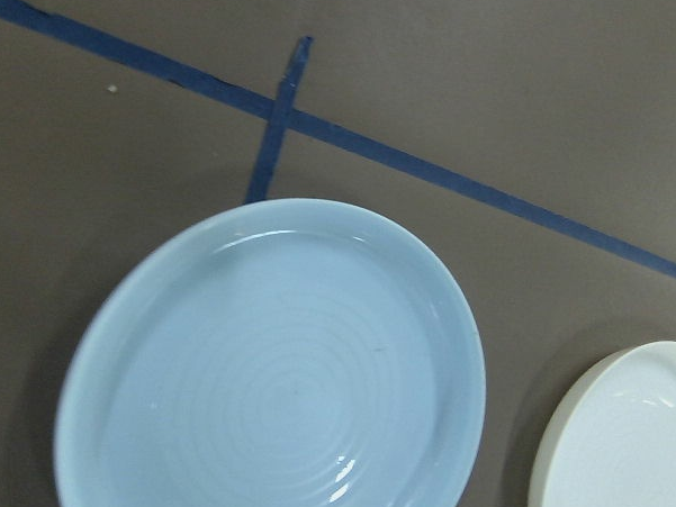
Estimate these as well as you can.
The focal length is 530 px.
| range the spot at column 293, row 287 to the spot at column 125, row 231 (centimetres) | 7 |
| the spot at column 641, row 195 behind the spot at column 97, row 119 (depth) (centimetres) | 13 |
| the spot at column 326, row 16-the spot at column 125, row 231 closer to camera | spot at column 125, row 231 |
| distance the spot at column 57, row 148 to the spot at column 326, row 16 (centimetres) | 13 |
